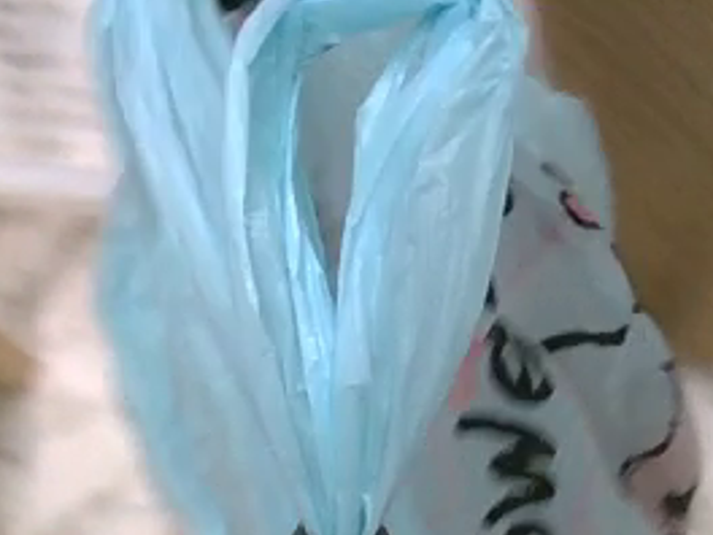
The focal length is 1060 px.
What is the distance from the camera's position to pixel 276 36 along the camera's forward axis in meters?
0.12

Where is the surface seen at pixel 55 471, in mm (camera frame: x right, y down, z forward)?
(-136, 93, 475)

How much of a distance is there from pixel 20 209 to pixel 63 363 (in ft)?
0.28

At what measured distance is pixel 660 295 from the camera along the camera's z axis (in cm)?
43.0

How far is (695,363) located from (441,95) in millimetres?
366

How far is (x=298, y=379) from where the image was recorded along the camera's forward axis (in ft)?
0.38

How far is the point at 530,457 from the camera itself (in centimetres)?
25.9

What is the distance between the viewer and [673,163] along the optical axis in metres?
0.38

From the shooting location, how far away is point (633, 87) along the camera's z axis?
382mm

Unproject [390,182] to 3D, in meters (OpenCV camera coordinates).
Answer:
(0.004, -0.009, 0.114)

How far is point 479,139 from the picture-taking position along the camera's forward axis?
11.7 cm

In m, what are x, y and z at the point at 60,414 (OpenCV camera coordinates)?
(-0.136, 0.068, 0.486)

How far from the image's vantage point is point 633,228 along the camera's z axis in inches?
16.76

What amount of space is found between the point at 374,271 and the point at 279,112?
0.02 m

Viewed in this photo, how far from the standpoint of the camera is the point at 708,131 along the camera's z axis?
0.36 metres

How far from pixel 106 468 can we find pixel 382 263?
388mm

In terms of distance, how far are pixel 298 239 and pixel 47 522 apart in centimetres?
39.2
